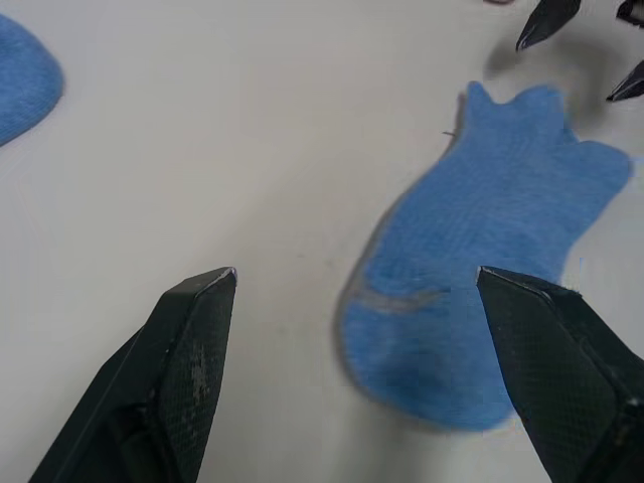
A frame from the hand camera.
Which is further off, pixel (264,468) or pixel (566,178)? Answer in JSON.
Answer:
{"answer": "pixel (566,178)"}
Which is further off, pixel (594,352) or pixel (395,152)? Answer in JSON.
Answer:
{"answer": "pixel (395,152)"}
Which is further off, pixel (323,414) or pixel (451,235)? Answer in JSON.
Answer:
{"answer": "pixel (451,235)"}
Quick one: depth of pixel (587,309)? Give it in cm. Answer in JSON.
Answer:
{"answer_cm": 7.1}
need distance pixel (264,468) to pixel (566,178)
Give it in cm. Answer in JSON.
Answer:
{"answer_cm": 19.5}
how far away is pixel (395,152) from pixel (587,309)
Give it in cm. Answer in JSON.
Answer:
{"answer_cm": 13.6}
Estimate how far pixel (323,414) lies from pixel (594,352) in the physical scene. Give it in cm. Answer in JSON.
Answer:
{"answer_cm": 7.8}
